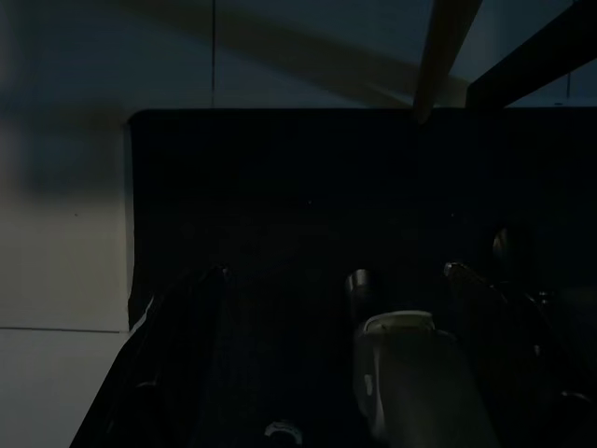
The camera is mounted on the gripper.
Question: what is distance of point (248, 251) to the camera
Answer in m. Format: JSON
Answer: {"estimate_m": 0.649}

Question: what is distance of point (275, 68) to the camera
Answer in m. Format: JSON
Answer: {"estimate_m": 0.635}

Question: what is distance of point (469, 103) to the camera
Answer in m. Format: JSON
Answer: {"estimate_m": 0.614}

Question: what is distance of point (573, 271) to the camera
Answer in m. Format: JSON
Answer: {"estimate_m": 0.627}

